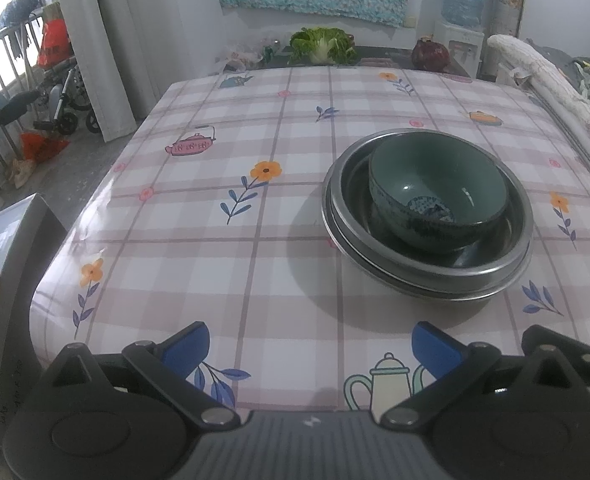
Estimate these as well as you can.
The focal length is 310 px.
Prompt: Pick the farther one: the point at (127, 226) or the point at (64, 92).
Response: The point at (64, 92).

Prompt: Along the viewing direction, how far away is the point at (374, 43)?
Response: 178.8 cm.

Prompt: What's the range from the camera to the point at (426, 318)?
Response: 22.0 cm.

Prompt: How far off is the point at (263, 40) from whoever took this picture?
Response: 185.4 cm.

Prompt: What's the distance to the point at (130, 241) from the camera position?
Response: 29.8 cm.

Prompt: How far away does the point at (259, 338) sit from the point where this was shot?
Response: 22.4 cm.

